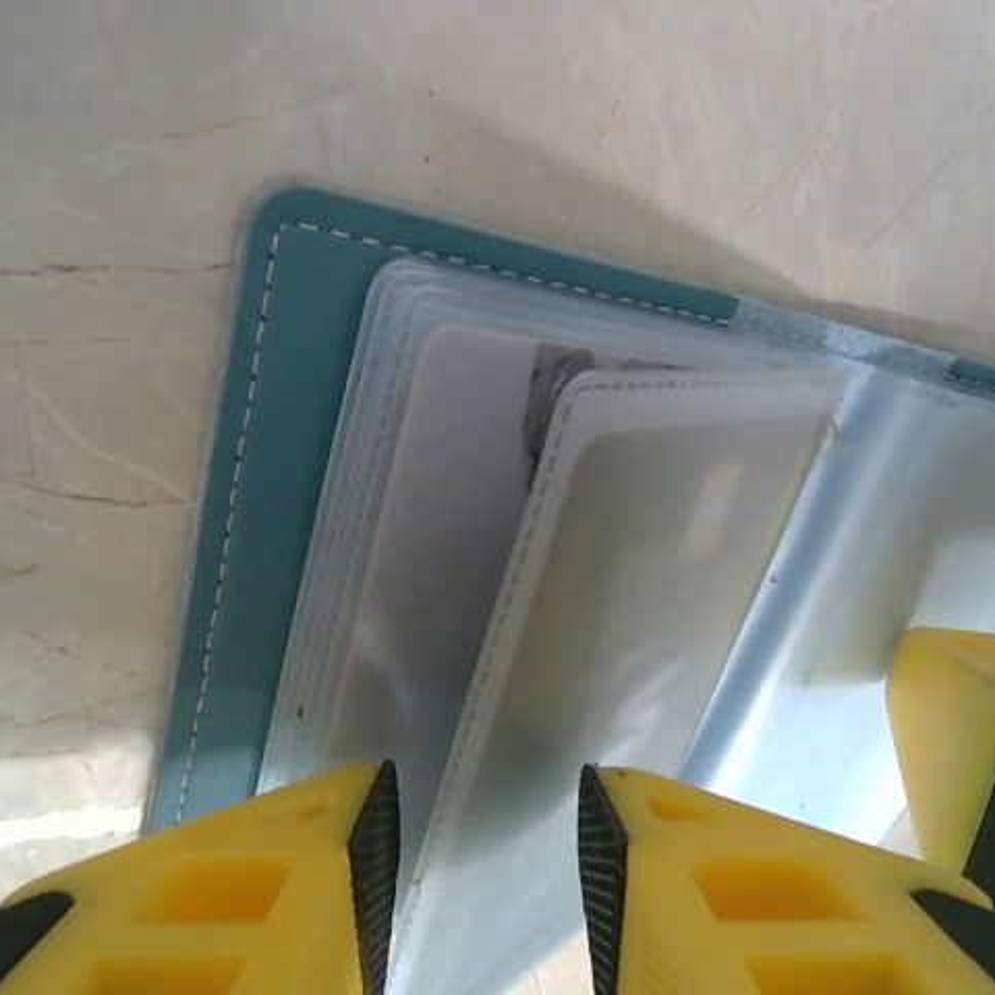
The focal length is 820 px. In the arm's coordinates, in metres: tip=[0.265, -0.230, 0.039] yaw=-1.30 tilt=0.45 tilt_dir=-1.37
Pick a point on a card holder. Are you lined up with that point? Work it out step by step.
Card holder: at (278, 521)
Spot straight below the gripper: (433, 716)
Gap right in the picture ≈ -0.015 m
Gap up in the picture ≈ 0.031 m
Picture right, in the arm's axes = (cos(yaw), sin(yaw)) = (cos(-1.30), sin(-1.30)) = (0.267, -0.964)
Picture up, in the arm's axes = (-sin(yaw), cos(yaw)) = (0.964, 0.267)
Move = gap right × picture right + gap up × picture up = -0.015 × (0.267, -0.964) + 0.031 × (0.964, 0.267) = (0.026, 0.023) m
New position = tip + move = (0.265, -0.230) + (0.026, 0.023) = (0.291, -0.207) m
Length of the move = √(0.026² + 0.023²) = 0.035 m
Lined up (within 0.02 m)? 0.035 ≥ 0.02, so no
